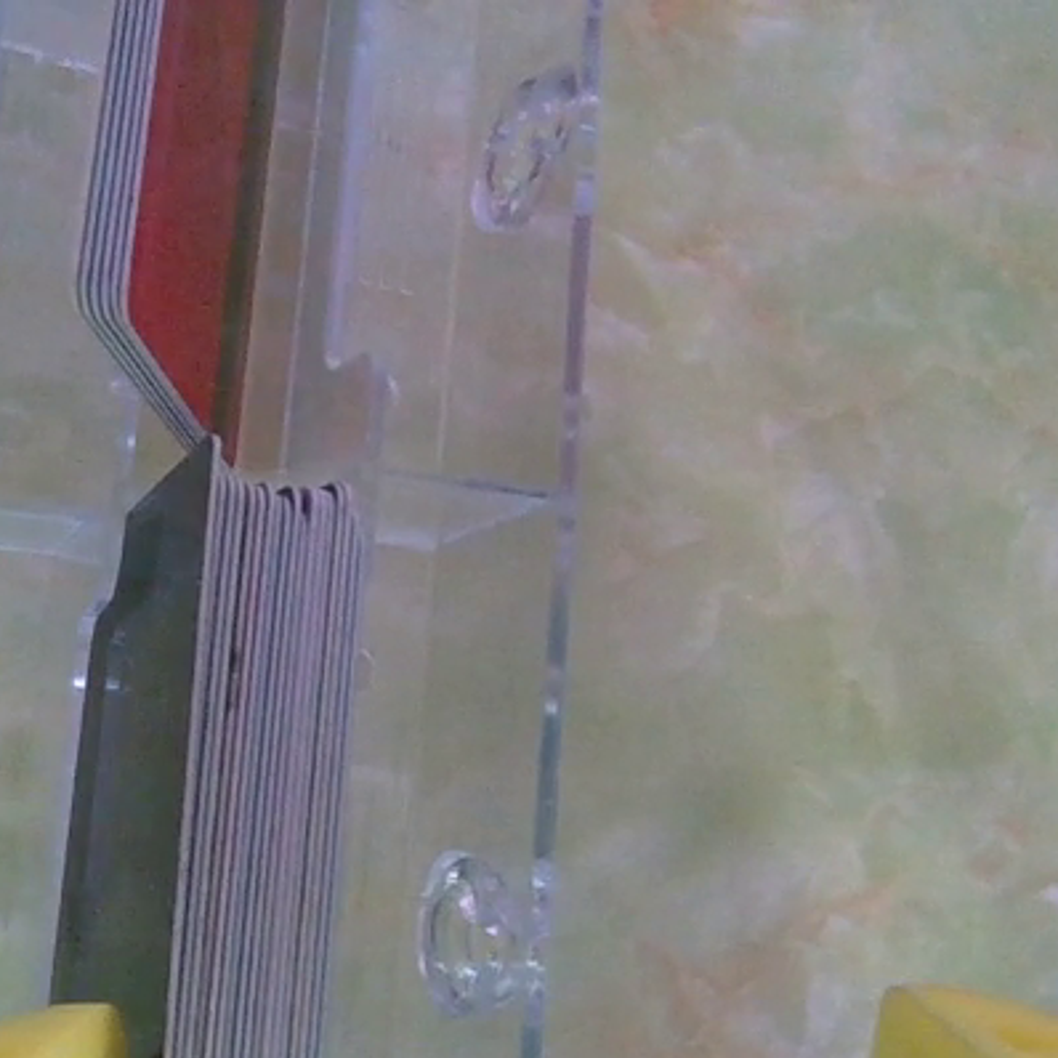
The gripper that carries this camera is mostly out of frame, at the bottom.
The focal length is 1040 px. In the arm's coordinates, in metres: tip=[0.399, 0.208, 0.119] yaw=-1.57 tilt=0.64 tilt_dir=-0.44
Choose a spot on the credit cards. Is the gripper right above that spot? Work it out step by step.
Credit cards: pixel (251, 878)
Spot straight below the gripper: (327, 910)
Error right in the image ≈ -0.022 m
Error up in the image ≈ 0.015 m
Image right, in the arm's axes = (cos(yaw), sin(yaw)) = (cos(-1.57), sin(-1.57)) = (0.001, -1.000)
Image up, in the arm's axes = (-sin(yaw), cos(yaw)) = (1.000, 0.001)
Move = error right × image right + error up × image up = -0.022 × (0.001, -1.000) + 0.015 × (1.000, 0.001) = (0.015, 0.022) m
Goal = tip + move = (0.399, 0.208) + (0.015, 0.022) = (0.414, 0.230) m
Length of the move = √(0.015² + 0.022²) = 0.027 m
Lined up (within 0.02 m)? 0.027 ≥ 0.02, so no
